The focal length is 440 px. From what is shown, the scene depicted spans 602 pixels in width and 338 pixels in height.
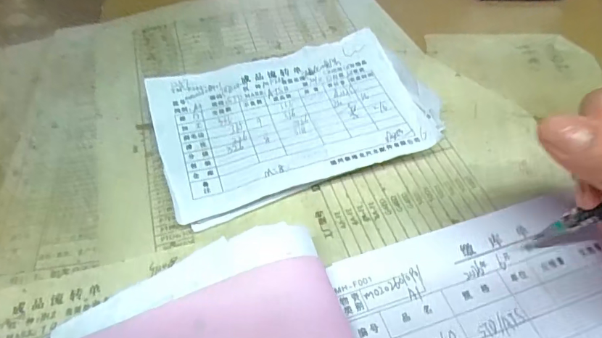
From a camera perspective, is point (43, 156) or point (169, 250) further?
point (43, 156)

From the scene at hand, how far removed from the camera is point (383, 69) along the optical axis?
0.278m

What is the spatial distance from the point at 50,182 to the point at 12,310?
73 mm

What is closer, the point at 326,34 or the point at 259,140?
the point at 259,140

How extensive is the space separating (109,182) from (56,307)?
6.9 centimetres

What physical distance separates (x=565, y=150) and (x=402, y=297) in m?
0.089

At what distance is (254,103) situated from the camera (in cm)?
26.4

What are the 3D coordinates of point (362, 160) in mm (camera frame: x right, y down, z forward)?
(33, -4, 235)

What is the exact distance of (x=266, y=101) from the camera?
266 millimetres

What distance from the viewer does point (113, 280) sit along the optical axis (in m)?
0.208

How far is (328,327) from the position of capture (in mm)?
173

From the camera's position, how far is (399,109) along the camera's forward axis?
258 millimetres

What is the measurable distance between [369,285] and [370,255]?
15mm

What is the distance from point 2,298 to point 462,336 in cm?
20.9

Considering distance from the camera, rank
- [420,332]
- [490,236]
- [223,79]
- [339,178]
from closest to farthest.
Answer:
[420,332] < [490,236] < [339,178] < [223,79]

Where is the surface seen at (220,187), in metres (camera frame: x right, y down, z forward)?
(-0.042, 0.010, 0.230)

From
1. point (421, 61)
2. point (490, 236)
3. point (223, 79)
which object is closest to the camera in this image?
point (490, 236)

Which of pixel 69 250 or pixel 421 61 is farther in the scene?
pixel 421 61

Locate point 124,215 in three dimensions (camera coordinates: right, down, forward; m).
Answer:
(-0.092, 0.024, 0.229)

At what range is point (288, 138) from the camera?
9.79 inches

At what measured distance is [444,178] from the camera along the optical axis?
242mm

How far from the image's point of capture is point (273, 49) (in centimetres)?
30.9

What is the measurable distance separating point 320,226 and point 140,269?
0.295ft
